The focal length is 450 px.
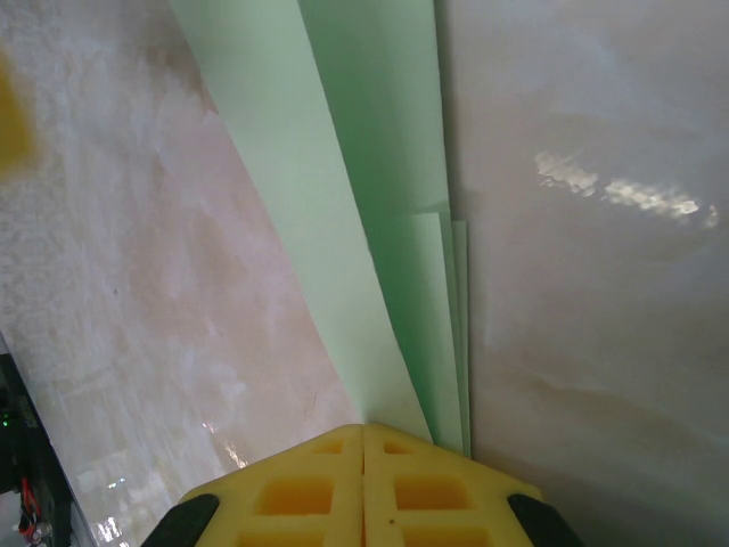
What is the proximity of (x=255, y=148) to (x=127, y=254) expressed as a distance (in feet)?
0.334

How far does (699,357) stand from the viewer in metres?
0.054

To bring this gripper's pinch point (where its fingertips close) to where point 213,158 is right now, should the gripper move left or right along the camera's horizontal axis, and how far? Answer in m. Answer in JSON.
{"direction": "left", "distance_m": 0.044}

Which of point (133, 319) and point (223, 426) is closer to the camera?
point (223, 426)

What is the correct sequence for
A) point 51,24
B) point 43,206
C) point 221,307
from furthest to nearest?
point 43,206
point 51,24
point 221,307

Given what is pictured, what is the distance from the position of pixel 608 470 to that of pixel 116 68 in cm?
19.8

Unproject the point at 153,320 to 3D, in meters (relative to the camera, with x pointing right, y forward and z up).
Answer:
(-0.079, 0.167, -0.016)

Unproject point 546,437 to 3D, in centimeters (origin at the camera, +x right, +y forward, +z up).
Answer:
(2.8, 6.9, -2.4)

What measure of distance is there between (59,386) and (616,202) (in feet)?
1.073

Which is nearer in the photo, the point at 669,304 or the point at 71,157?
the point at 669,304

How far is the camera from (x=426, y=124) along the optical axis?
7.2 centimetres

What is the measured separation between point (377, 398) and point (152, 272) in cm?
11.3

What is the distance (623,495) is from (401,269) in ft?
0.153

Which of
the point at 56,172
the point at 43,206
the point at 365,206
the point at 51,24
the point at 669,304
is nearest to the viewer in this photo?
the point at 669,304

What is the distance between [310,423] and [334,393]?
1.3cm

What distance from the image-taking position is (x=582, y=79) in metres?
0.060

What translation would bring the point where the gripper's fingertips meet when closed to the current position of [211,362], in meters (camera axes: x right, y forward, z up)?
(-0.048, 0.046, 0.009)

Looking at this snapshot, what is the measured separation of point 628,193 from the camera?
0.058 meters

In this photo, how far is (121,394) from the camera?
0.657 ft

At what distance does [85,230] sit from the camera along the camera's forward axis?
213mm

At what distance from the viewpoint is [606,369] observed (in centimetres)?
6.2

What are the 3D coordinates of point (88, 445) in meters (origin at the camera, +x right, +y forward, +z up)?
(-0.155, 0.249, -0.094)

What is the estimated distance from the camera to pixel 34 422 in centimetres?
33.5

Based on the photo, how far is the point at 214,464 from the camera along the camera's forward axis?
0.144 meters

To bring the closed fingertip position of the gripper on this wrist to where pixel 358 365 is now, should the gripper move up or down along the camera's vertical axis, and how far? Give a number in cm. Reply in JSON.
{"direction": "up", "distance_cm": 1.8}

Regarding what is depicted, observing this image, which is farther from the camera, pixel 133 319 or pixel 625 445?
pixel 133 319

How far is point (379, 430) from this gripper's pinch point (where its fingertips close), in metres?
0.010
